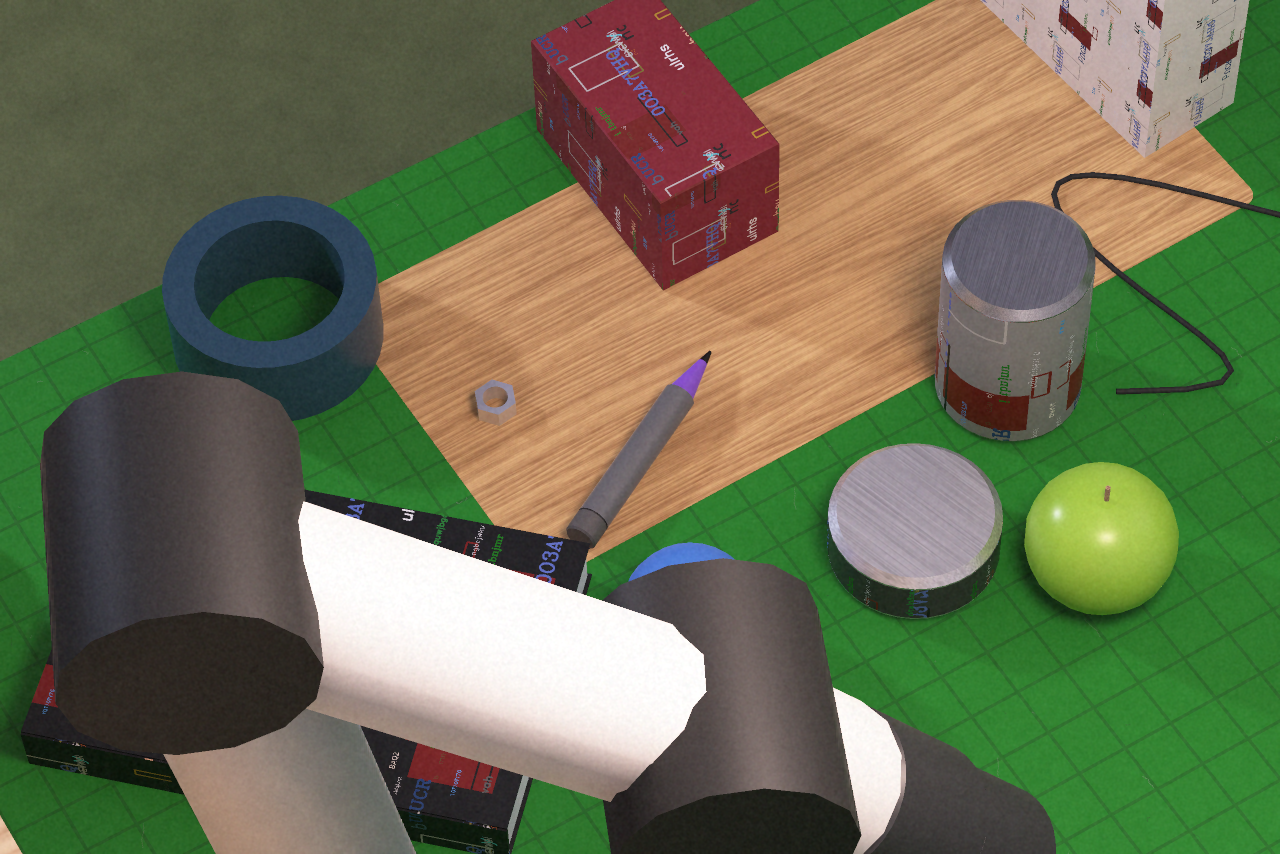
1. What is the depth value of point <986, 309>? Answer in feet. Don't use digits.
Six feet.
2. What is the depth value of the nut @ <492, 393>? Answer in feet. Don't use digits.
Seven feet.
3. Estimate the camera's range to the box @ <656, 137>. Answer in feet. Don't use digits.
Seven feet.
